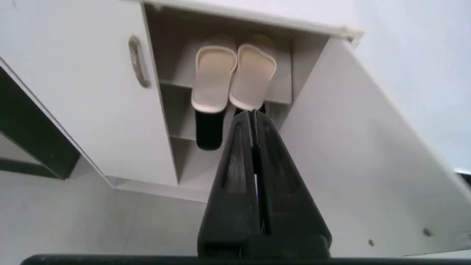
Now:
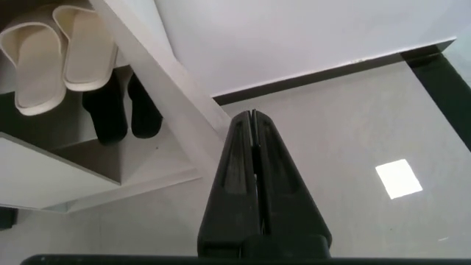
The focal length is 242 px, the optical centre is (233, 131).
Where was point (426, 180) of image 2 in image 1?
out of view
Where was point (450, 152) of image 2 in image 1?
out of view
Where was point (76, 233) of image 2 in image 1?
[114, 211]
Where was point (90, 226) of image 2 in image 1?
[128, 209]
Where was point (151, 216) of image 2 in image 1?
[185, 225]
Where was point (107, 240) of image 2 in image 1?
[138, 229]
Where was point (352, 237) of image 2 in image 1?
out of view
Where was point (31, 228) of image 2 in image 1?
[79, 188]
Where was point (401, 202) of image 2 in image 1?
out of view
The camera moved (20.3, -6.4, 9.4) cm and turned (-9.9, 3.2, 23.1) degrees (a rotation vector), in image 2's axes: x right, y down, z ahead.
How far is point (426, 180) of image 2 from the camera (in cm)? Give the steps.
Same point in image 1: out of view, so can't triangulate
Depth: about 91.2 cm
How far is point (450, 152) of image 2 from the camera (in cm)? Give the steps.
Same point in image 1: out of view, so can't triangulate
Depth: about 94.5 cm
